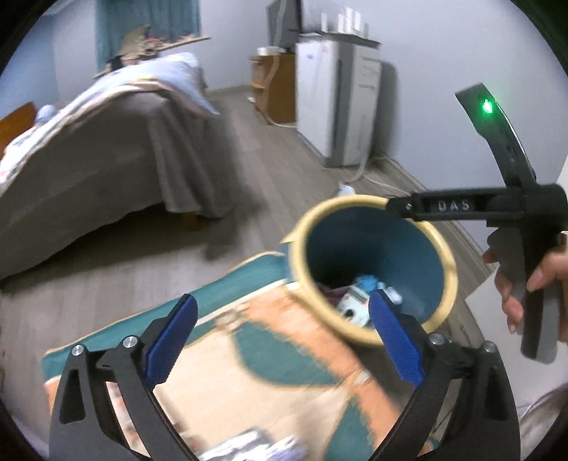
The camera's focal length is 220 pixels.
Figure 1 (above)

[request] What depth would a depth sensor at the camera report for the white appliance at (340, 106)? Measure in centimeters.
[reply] 74.3 cm.
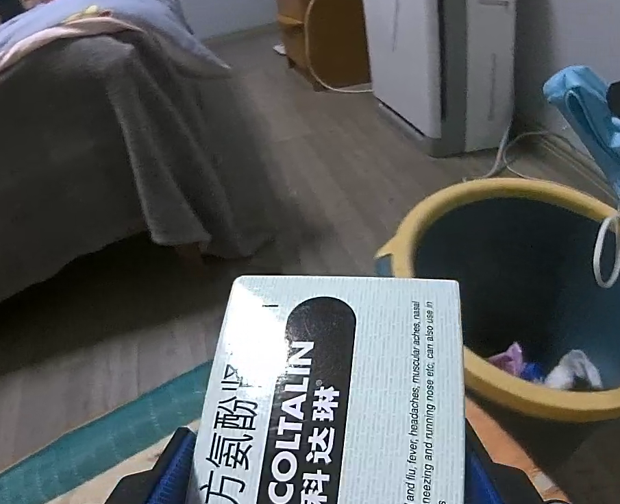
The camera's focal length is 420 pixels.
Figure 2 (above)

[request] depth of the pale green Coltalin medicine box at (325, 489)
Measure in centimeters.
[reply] 8.7 cm.
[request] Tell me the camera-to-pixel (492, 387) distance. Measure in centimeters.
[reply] 22.7 cm.
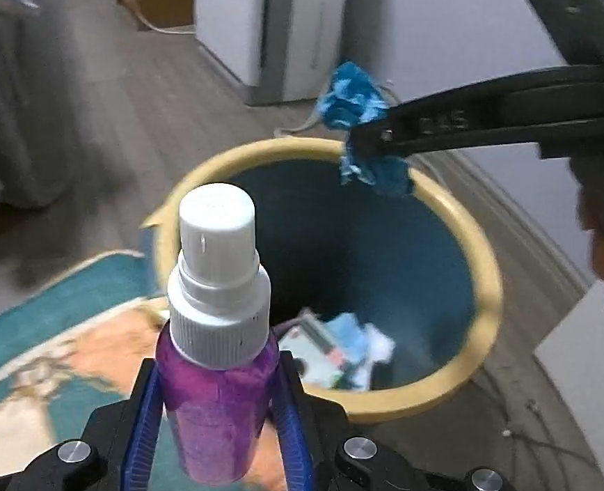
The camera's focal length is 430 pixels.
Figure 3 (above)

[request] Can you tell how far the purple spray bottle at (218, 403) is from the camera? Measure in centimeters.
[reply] 9.7 cm.
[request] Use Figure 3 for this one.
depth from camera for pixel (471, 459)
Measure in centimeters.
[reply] 47.1 cm.
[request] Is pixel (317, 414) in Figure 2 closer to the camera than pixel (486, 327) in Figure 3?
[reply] Yep.
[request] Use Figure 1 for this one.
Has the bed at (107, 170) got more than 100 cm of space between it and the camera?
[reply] Nope.
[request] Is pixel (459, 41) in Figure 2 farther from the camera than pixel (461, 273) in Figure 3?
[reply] Yep.
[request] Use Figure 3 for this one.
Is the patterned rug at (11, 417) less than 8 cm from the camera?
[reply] Nope.
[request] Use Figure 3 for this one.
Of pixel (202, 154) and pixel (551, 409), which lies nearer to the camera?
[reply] Pixel (551, 409).
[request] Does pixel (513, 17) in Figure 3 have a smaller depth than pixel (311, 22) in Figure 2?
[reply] Yep.
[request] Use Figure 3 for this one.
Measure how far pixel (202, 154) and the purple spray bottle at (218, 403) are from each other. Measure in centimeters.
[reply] 76.5 cm.
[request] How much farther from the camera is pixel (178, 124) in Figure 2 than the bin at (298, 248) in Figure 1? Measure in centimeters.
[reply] 29.0 cm.
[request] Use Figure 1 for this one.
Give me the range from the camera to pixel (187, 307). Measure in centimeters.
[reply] 9.9 cm.
